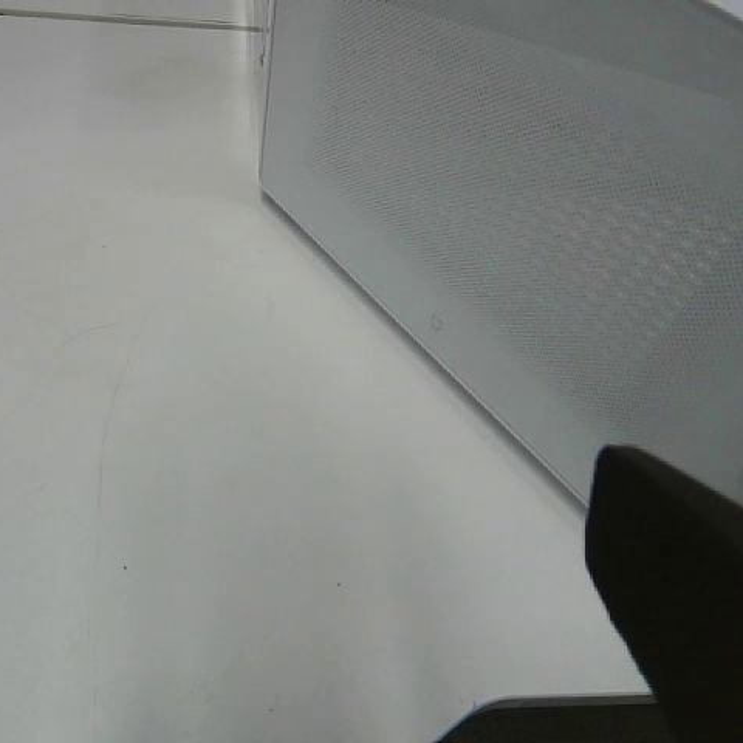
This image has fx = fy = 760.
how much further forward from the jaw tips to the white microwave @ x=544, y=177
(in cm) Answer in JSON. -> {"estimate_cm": 23.2}
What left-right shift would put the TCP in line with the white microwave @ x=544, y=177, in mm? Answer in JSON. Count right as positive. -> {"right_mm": 115}
